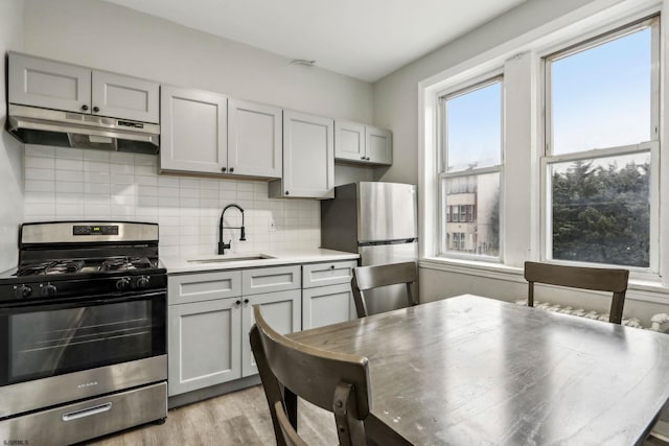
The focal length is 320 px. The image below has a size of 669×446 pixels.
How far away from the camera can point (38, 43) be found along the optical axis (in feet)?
7.08

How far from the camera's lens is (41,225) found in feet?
6.77

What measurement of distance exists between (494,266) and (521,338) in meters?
1.49

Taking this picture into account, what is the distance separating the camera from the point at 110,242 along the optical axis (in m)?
2.26

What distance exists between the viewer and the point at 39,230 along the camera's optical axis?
2053 millimetres

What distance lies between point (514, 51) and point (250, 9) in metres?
2.04

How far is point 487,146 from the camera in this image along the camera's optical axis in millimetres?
2830

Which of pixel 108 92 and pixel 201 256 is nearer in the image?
pixel 108 92

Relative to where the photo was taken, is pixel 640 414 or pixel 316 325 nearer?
pixel 640 414

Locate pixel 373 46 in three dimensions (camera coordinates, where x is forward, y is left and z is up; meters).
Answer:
(2.99, -0.36, 1.63)

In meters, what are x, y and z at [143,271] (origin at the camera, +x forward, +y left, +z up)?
(1.85, 1.09, -0.27)

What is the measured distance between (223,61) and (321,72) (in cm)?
103

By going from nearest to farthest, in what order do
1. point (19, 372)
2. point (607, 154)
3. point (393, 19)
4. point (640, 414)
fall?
point (640, 414) → point (19, 372) → point (607, 154) → point (393, 19)

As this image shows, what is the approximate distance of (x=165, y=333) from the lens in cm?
194

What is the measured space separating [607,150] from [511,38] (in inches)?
43.4

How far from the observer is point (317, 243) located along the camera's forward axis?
3371 millimetres

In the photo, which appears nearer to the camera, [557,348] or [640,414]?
[640,414]

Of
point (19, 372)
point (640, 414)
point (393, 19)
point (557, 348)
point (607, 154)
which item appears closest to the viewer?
point (640, 414)

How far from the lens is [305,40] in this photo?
2.87 meters

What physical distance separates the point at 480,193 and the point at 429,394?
2.43 m

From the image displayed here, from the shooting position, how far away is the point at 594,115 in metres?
2.16

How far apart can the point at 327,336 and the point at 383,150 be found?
8.75ft

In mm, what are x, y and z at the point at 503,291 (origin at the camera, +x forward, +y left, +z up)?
(2482, -1298, -530)
